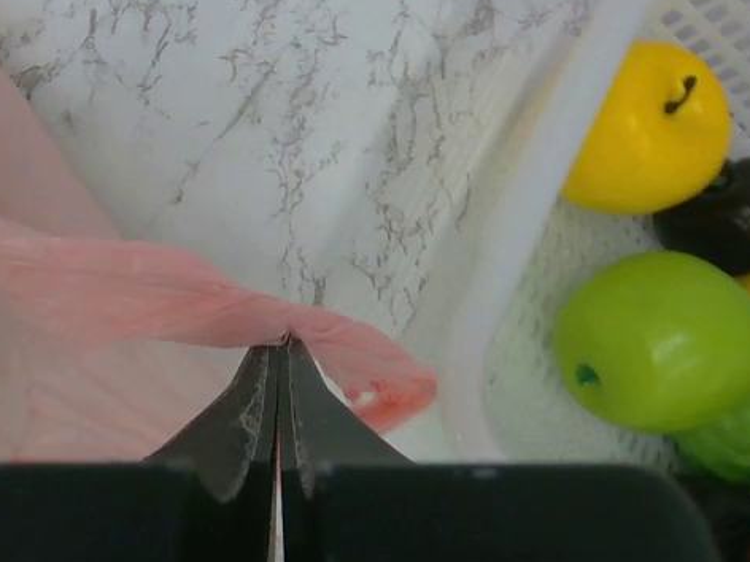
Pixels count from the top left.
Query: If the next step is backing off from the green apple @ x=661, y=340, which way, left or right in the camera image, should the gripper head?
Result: left
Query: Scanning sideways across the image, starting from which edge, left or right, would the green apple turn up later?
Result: left
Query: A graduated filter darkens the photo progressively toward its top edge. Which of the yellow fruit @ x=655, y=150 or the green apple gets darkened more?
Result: the yellow fruit
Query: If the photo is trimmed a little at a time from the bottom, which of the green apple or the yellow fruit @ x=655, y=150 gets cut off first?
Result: the green apple
